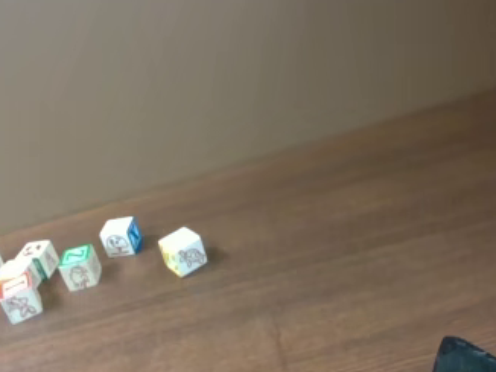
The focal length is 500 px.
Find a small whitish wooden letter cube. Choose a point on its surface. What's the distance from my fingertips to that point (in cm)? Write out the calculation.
Where the fingertips would meet: at (193, 360), depth ≈ 9.5 cm
Small whitish wooden letter cube: at (180, 246), depth ≈ 45.1 cm
Ahead = object depth - fingertip depth = 45.1 - 9.5 = 35.6 cm
Right of the fingertips ≈ -1.3 cm
Down from the fingertips ≈ 2.7 cm
Straight-line distance = √(ahead² + right² + down²) = √(35.6² + (-1.3)² + 2.7²) = 35.7 cm
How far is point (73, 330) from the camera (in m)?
0.43
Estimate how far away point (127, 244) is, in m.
0.51
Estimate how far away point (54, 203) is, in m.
0.64
